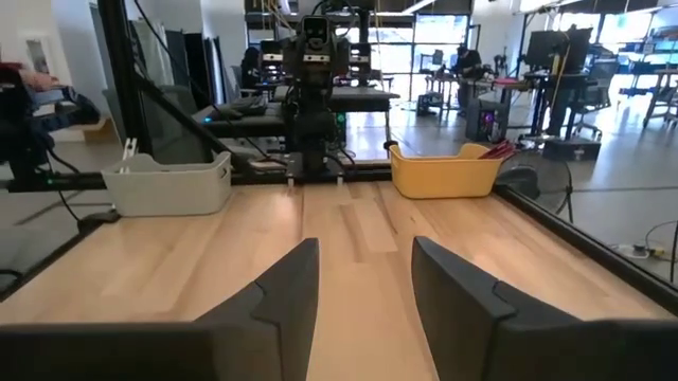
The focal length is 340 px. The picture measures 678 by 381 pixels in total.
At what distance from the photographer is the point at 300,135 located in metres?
0.72

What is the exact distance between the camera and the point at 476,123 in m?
4.78

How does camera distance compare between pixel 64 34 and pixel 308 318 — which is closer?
pixel 308 318

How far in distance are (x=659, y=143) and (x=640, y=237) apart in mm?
3175

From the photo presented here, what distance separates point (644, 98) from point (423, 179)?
5.80 m

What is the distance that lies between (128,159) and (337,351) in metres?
0.56

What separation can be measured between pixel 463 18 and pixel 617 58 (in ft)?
6.40

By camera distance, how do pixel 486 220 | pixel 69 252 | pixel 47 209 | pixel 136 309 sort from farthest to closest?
pixel 47 209
pixel 486 220
pixel 69 252
pixel 136 309

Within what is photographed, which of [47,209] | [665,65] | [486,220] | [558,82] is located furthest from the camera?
[665,65]

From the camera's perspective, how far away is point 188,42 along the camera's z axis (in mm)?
4558

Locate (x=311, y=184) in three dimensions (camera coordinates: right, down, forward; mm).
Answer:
(-51, -16, 738)

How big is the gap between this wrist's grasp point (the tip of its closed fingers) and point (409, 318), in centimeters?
27.0

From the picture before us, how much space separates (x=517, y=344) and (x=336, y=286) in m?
0.35

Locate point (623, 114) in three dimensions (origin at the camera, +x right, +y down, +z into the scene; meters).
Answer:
(3.999, -1.078, 4.708)

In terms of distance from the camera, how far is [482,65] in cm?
462.9

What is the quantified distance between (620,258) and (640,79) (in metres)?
5.68

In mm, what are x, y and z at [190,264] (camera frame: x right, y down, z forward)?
(-189, 93, 445)

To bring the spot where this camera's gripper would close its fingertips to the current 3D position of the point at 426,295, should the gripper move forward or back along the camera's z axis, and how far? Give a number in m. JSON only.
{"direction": "back", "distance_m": 0.017}

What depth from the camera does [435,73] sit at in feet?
15.51

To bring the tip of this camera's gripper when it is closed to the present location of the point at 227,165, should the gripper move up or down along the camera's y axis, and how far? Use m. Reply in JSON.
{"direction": "up", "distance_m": 0.069}

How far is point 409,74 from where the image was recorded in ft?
15.76

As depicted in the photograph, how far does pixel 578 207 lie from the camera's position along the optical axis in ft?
8.89

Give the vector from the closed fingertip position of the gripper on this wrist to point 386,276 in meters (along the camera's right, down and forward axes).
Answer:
(0.051, 0.084, 0.306)

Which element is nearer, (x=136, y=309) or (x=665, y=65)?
(x=136, y=309)

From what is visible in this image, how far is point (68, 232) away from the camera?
53.7 centimetres

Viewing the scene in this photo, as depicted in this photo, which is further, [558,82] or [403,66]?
[403,66]

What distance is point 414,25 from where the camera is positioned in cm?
461.9
